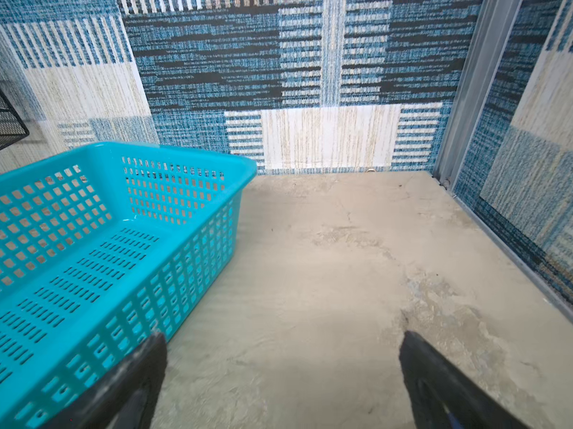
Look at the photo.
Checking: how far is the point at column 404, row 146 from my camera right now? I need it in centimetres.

46.9

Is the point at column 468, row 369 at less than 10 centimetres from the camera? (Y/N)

N.

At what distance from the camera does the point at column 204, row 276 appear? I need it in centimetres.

22.8

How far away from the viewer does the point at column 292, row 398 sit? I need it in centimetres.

17.6

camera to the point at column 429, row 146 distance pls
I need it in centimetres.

46.6

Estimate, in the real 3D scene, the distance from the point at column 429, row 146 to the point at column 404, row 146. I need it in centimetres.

4.7

